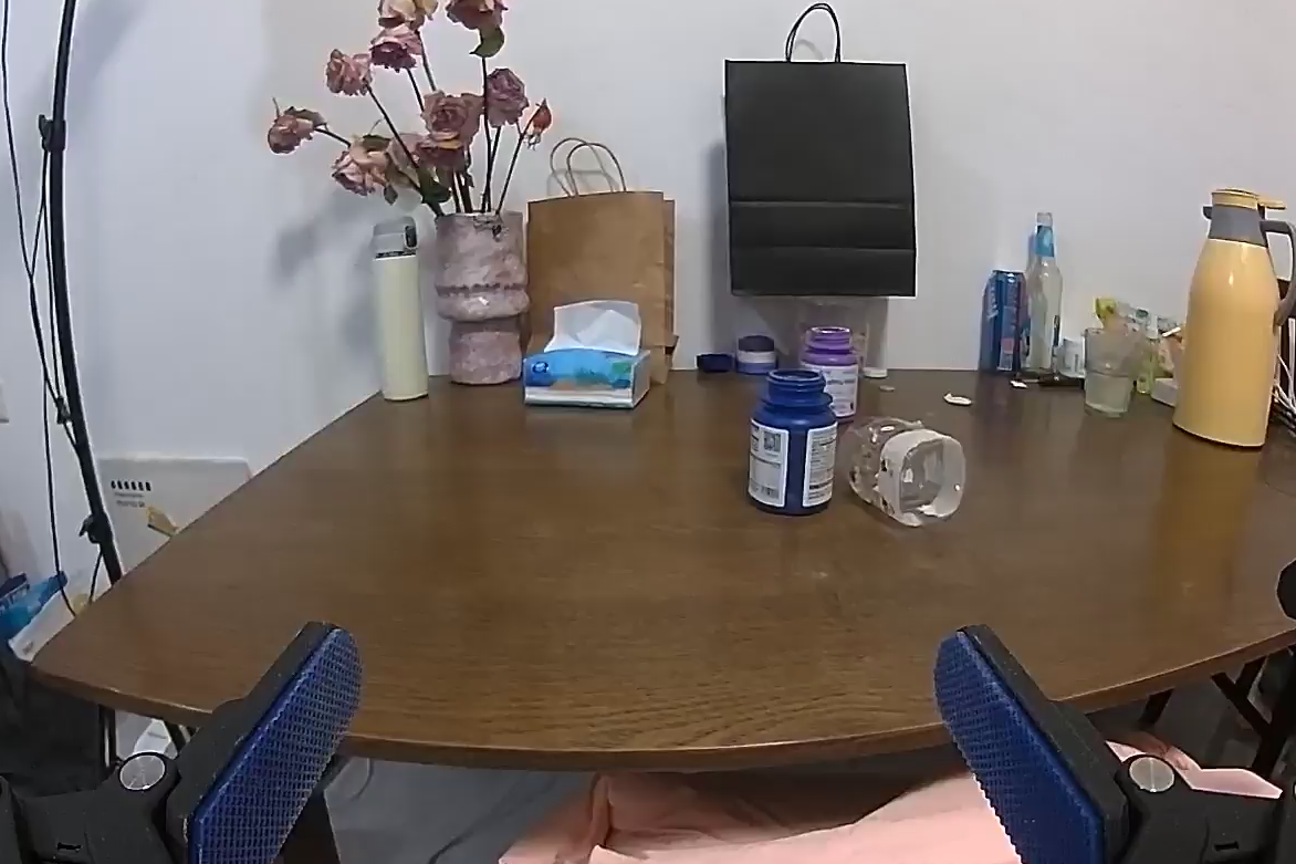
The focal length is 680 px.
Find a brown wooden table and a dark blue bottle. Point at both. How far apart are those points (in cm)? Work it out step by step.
Brown wooden table: pixel (541, 590), depth ≈ 39.4 cm
Dark blue bottle: pixel (792, 443), depth ≈ 47.4 cm
Difference in the image plane ≈ 18.6 cm
Depth difference = 47.4 - 39.4 = 8.0 cm
Total distance = sqrt(difference in the image plane^2 + depth difference^2) = sqrt(18.6^2 + 8.0^2) = 20.2 cm
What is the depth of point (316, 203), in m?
0.964
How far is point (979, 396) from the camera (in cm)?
84.3
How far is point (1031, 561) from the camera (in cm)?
40.1
